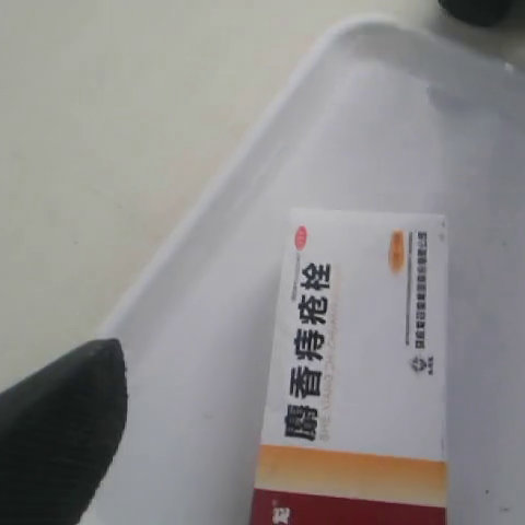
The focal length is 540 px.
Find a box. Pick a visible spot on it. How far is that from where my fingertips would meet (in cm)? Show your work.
Where the fingertips would meet: at (346, 381), depth ≈ 12.0 cm
Box: at (352, 453), depth ≈ 16.2 cm
Forward = object depth - fingertip depth = 16.2 - 12.0 = 4.2 cm
Right of the fingertips ≈ 0.2 cm
Down from the fingertips ≈ 3.3 cm
Distance = sqrt(forward^2 + right^2 + down^2) = sqrt(4.2^2 + 0.2^2 + 3.3^2) = 5.3 cm
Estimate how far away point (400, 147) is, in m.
0.245
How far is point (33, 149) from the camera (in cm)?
25.6
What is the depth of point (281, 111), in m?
0.250
